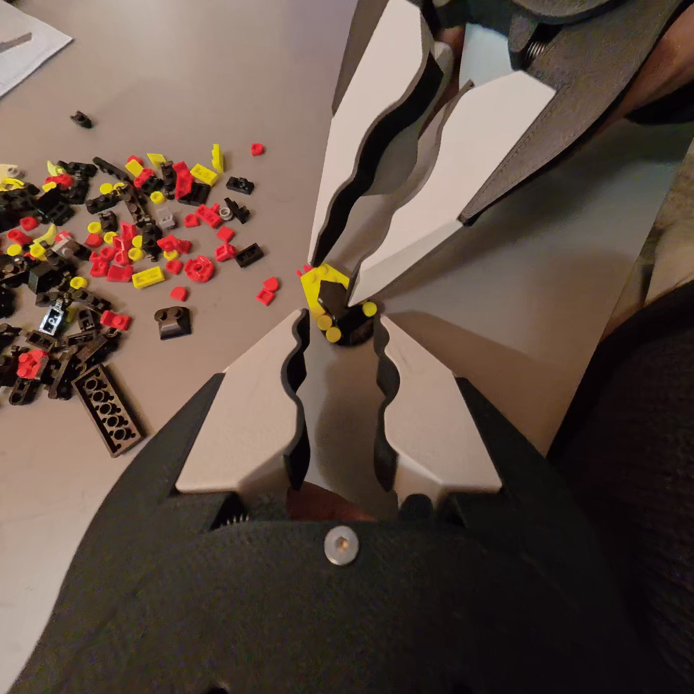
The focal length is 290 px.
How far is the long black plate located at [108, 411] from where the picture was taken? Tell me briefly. That's 14.8cm.
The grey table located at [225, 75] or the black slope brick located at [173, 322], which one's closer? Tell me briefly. The closer one is the black slope brick.
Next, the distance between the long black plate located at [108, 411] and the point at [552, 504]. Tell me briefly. Somewhere around 18.6cm.
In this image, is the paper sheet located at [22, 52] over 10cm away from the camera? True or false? True
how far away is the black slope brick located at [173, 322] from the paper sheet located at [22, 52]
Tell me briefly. Approximately 27.5cm.
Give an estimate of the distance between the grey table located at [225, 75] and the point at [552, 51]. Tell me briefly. Approximately 23.5cm.
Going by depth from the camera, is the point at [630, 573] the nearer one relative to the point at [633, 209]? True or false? True
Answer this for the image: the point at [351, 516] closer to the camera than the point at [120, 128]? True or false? True
